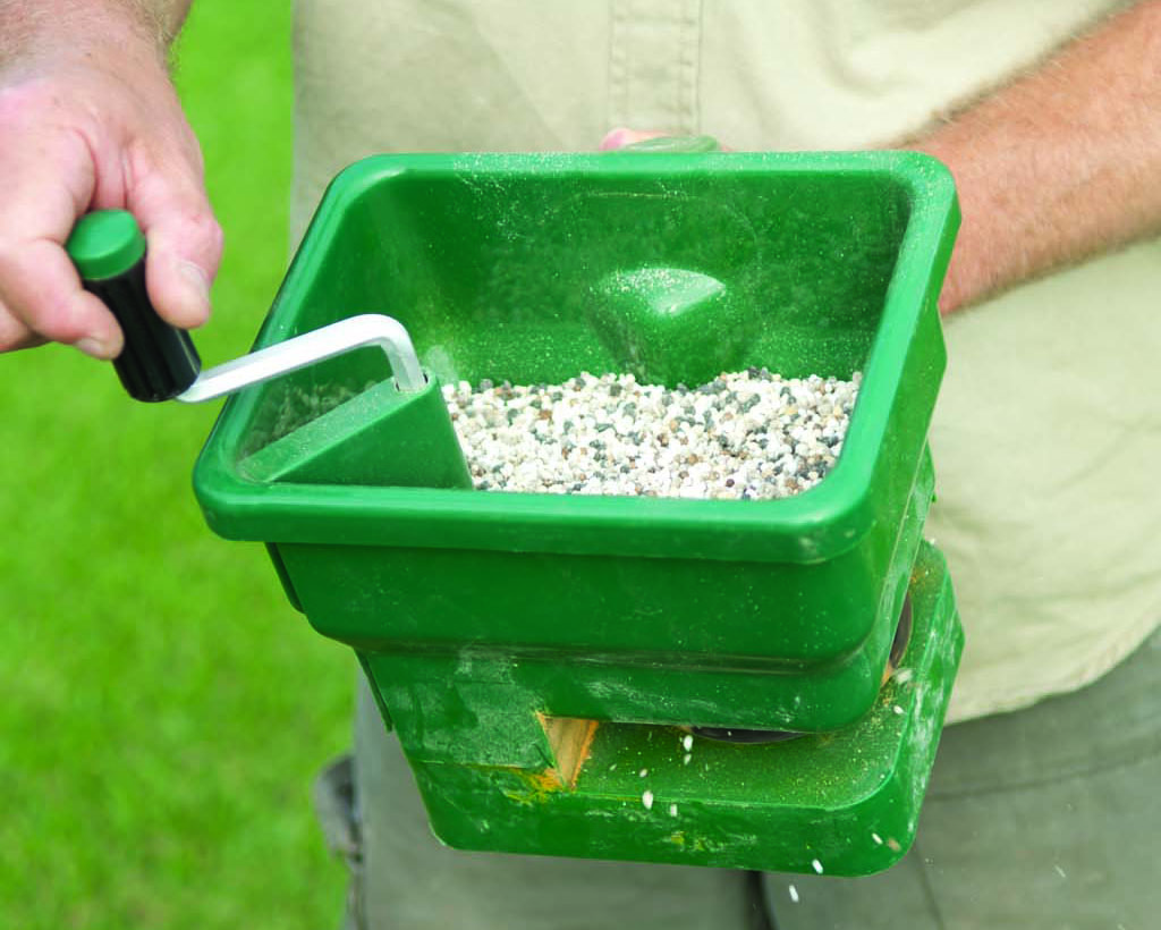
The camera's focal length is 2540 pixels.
Input: What's the real length of the black plastic knob, longest dimension?
Output: 5.9 cm
Input: Hey, how wide's the metal rod?
Output: 0.9 cm
Input: what is distance of the metal crank handle @ (174, 346) to the camera
Output: 74.7 cm
